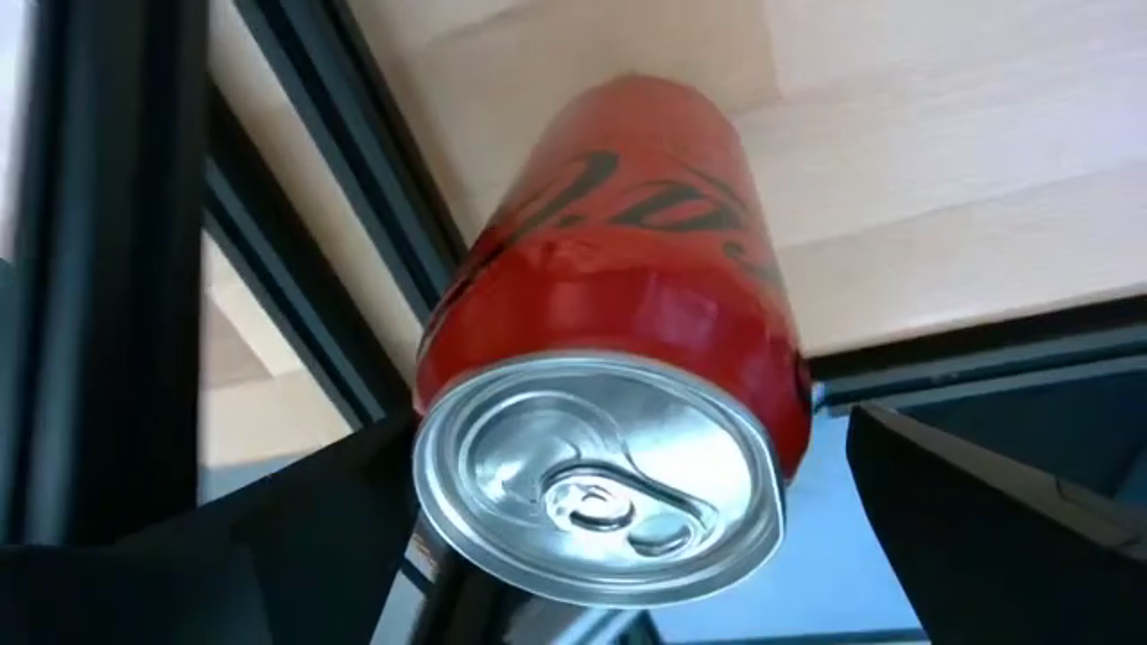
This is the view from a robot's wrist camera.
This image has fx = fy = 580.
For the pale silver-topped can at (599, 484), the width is 2.1 inches.
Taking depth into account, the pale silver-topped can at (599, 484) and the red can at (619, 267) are 1.3 inches apart.
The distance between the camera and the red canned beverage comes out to 3.1 inches.
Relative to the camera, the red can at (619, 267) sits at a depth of 3.2 inches.
